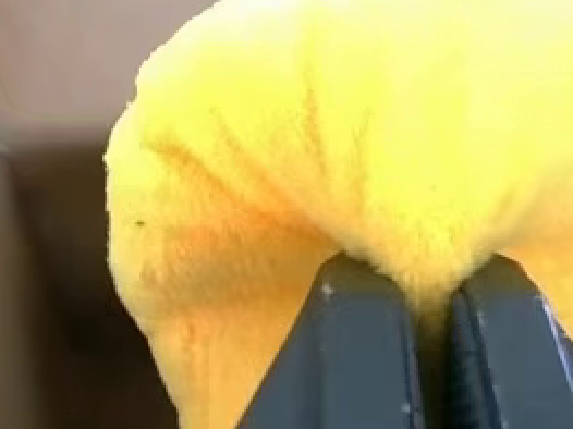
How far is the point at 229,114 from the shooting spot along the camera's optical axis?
0.312ft

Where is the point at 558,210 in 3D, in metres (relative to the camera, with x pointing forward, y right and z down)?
(0.094, 0.030, 0.000)

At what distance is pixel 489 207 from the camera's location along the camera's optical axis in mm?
84

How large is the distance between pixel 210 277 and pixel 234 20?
0.100 ft

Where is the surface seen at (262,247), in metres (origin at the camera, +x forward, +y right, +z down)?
(0.102, -0.003, 0.004)

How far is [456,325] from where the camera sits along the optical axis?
0.077m

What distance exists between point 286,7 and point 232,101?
12mm

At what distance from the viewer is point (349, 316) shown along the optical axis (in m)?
0.074

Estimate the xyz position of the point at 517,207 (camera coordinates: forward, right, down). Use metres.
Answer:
(0.087, 0.024, -0.001)

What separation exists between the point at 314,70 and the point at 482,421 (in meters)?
0.042

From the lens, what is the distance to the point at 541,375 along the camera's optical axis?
0.067 meters

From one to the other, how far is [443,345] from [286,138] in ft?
0.090

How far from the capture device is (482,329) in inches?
2.86

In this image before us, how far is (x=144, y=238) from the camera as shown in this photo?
0.105 m

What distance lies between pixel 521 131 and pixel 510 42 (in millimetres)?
10

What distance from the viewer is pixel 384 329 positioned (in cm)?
7.2

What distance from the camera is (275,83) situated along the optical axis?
93 mm
